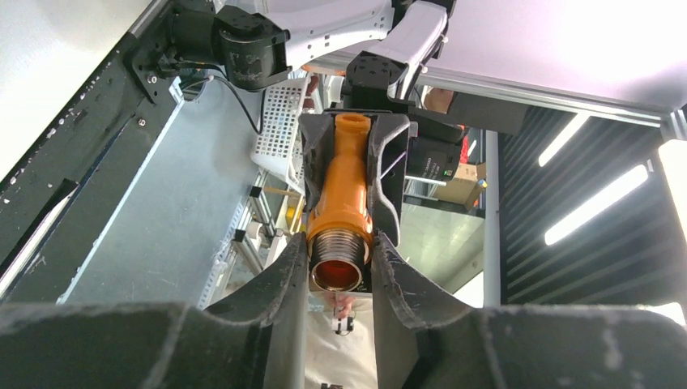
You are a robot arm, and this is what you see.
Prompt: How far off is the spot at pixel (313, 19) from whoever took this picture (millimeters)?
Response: 459 mm

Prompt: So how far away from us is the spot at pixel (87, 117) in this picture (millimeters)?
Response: 350 mm

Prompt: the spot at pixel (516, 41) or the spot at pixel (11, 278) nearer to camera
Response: the spot at pixel (11, 278)

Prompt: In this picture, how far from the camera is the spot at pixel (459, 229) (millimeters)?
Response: 4529 mm

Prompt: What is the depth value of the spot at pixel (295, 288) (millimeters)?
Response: 88 mm

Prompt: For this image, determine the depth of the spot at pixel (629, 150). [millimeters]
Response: 2479 mm

